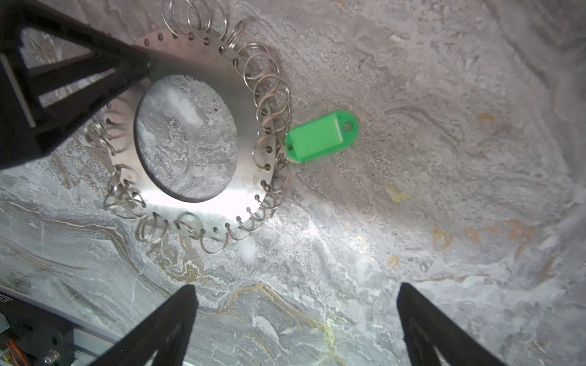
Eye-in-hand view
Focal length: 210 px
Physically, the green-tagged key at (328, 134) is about 4.9cm in length.
